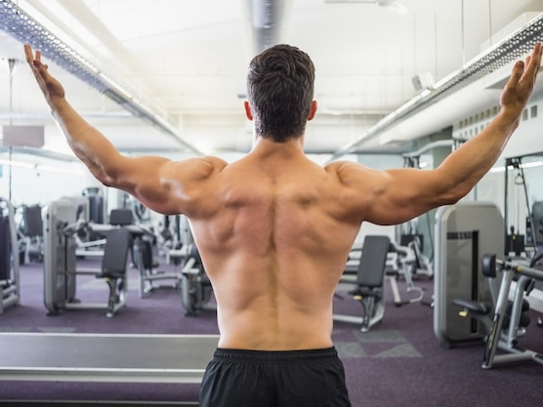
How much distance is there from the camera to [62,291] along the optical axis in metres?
5.00

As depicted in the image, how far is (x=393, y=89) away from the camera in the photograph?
745cm

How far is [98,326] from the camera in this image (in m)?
4.43

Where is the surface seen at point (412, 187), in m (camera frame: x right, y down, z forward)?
(0.31, -0.03, 1.01)

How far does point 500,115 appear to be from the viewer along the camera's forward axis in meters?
1.00

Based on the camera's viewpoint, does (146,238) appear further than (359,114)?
No

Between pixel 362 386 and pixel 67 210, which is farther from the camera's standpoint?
pixel 67 210

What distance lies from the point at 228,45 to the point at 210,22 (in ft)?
2.41

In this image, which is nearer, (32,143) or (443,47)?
(32,143)

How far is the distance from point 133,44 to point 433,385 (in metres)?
4.67

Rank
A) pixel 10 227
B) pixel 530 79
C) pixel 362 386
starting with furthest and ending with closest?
pixel 10 227, pixel 362 386, pixel 530 79

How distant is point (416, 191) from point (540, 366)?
10.2 feet

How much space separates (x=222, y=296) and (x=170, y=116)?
348 inches

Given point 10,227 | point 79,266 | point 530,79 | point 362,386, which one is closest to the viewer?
point 530,79

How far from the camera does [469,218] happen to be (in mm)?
3886

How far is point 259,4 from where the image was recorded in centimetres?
285

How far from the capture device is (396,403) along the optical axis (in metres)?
2.70

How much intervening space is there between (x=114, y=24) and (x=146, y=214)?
21.2 feet

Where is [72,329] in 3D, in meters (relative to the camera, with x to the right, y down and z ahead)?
(-1.88, 1.19, 4.32)

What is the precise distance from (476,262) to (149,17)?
3812 mm

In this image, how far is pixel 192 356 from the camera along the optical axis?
7.83 ft

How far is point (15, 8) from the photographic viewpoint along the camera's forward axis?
2548 mm

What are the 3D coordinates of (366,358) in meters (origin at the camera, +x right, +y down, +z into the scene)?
(0.73, 1.20, 3.52)
